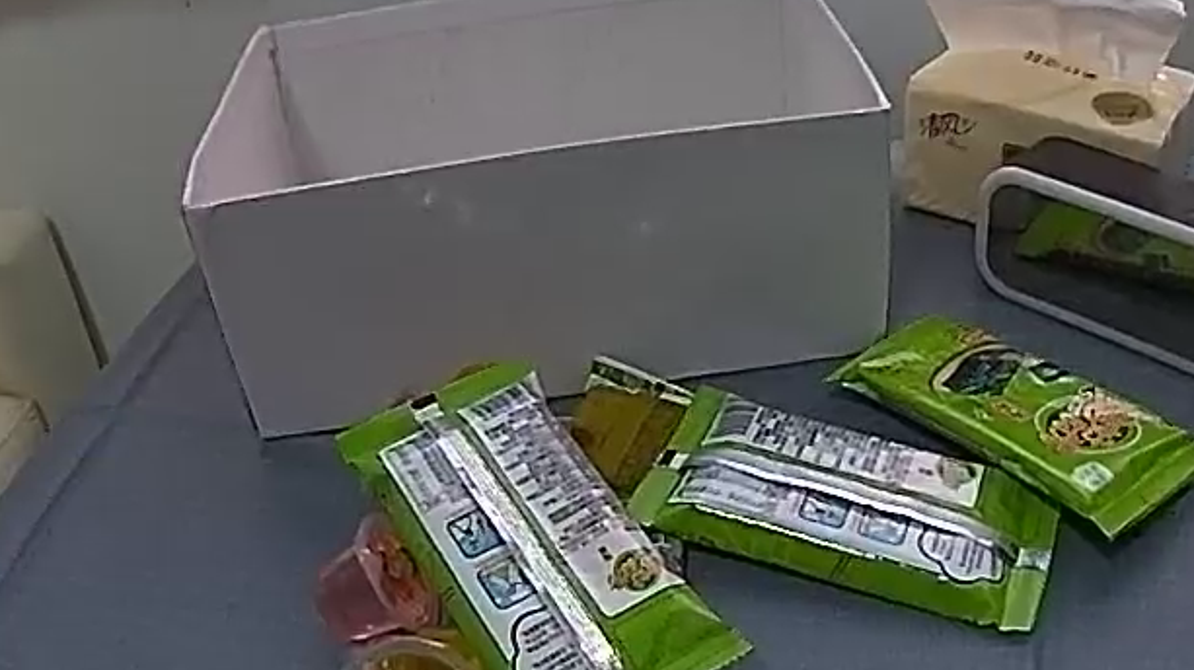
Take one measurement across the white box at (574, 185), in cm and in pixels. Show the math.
Actual size: about 28.4 cm
Edges: (193, 241), (890, 139)
Size in the image = sqrt((890 - 193)^2 + (241 - 139)^2) = 704 px
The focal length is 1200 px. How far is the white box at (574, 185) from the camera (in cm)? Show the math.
Depth = focal length * actual size / size in the image = 1200 * 28.4 / 704 = 48.4 cm
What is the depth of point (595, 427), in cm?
48.1
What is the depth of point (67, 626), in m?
0.430
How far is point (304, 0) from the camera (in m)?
0.828
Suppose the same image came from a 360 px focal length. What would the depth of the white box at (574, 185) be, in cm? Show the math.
Depth = focal length * actual size / size in the image = 360 * 28.4 / 704 = 14.5 cm
